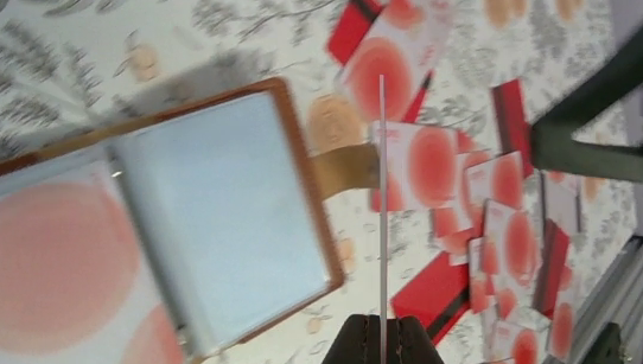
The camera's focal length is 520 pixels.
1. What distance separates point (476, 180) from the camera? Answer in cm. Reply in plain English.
The distance from the camera to point (476, 180) is 37.0 centimeters.
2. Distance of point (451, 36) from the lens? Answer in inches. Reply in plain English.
Seen from the camera, point (451, 36) lies at a depth of 14.0 inches.
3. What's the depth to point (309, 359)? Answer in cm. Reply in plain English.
Relative to the camera, point (309, 359) sits at a depth of 26.7 centimeters.
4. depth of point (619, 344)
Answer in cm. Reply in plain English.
From the viewpoint of this photo, point (619, 344) is 55.7 centimeters away.
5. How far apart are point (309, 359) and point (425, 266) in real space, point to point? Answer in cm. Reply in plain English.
Measured in 3D, the distance from point (309, 359) to point (425, 266) is 10.5 centimeters.
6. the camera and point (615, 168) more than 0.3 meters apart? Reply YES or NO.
NO
